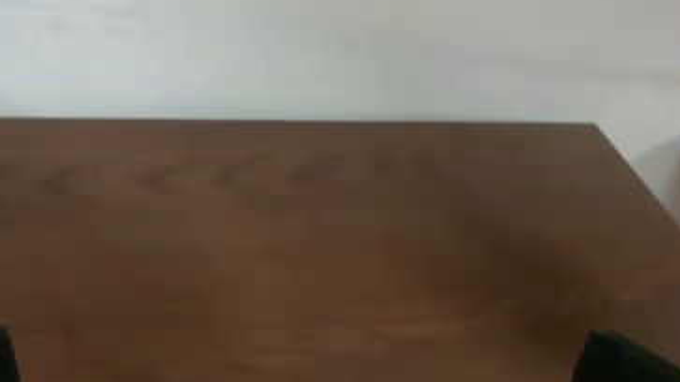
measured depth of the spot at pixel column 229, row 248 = 28 in.
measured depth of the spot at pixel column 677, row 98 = 49 in.
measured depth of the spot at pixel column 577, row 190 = 41 in.
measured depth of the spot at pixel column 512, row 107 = 42 in.
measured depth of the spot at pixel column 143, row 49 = 28 in.
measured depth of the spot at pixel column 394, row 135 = 38 in.
